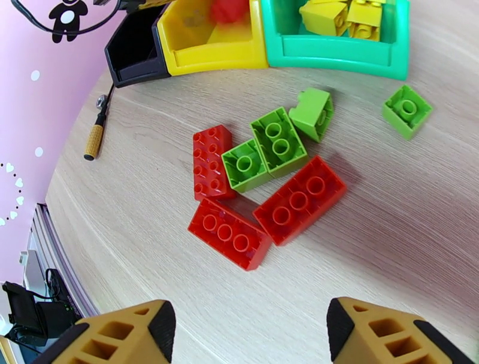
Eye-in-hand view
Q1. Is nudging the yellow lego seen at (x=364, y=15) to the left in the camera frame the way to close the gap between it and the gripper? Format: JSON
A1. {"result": "yes"}

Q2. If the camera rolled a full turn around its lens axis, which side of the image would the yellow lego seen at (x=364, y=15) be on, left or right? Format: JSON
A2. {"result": "right"}

